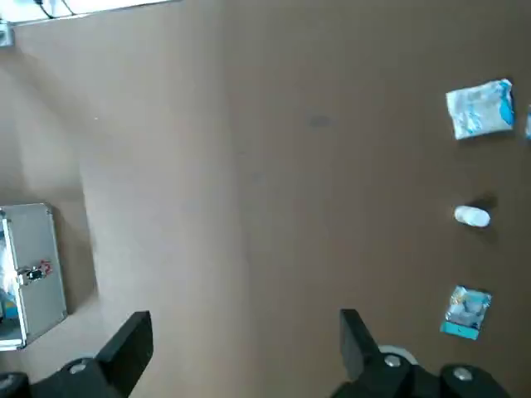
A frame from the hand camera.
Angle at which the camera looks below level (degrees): 84
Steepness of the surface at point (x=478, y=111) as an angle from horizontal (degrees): 5
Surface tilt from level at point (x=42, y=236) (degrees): 89
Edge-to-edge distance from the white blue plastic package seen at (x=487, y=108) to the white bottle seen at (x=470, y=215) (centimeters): 12.9
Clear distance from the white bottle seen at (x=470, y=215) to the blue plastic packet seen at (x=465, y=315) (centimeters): 13.1
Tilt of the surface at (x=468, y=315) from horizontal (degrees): 2
